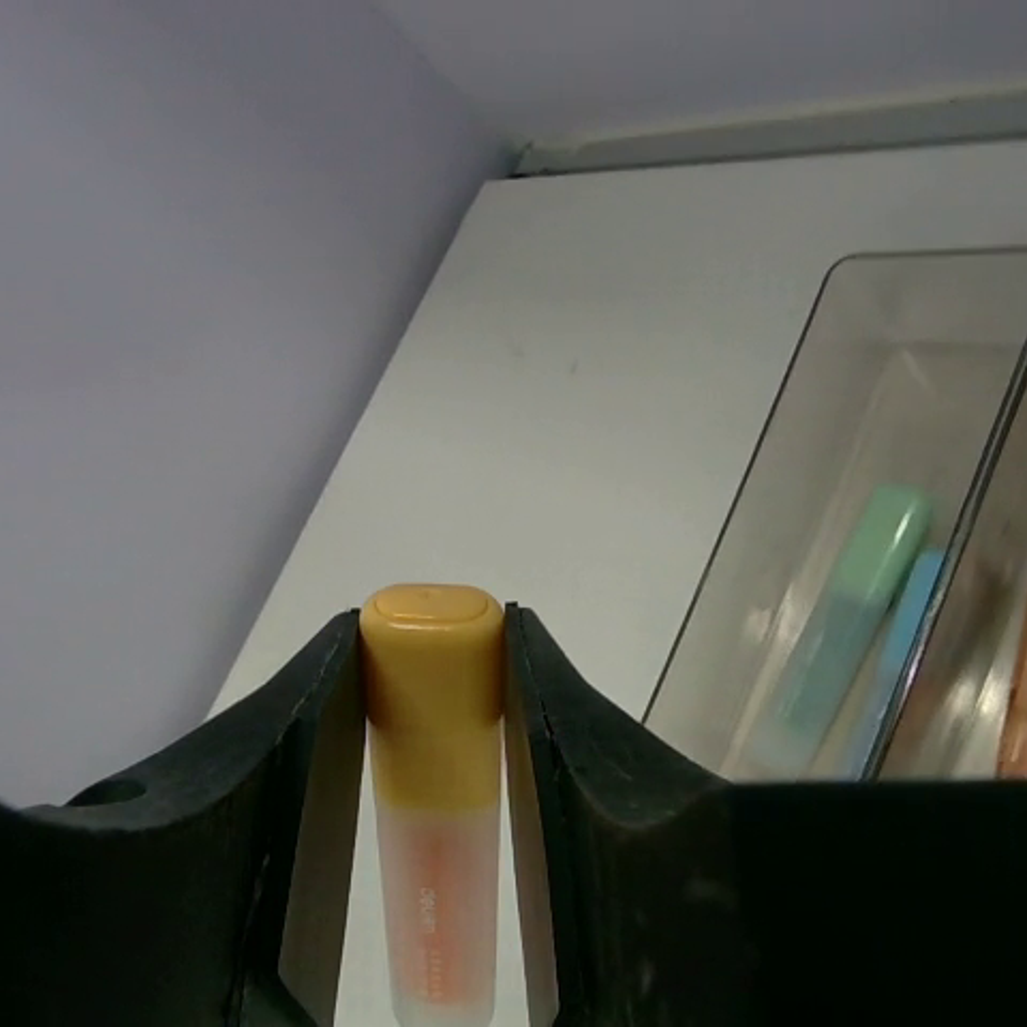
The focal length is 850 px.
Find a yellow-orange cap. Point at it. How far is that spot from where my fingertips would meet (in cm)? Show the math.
Where the fingertips would meet: at (437, 629), depth ~ 14.9 cm
Yellow-orange cap: at (431, 636), depth ~ 12.7 cm
Forward = object depth - fingertip depth = 12.7 - 14.9 = -2.2 cm
Right of the fingertips ~ 0.0 cm
Down from the fingertips ~ -0.2 cm
Distance = sqrt(forward**2 + right**2 + down**2) = sqrt((-2.2)**2 + 0.0**2 + (-0.2)**2) = 2.2 cm
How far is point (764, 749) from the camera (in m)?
0.31
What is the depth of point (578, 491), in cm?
44.2
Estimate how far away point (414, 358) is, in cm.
59.7
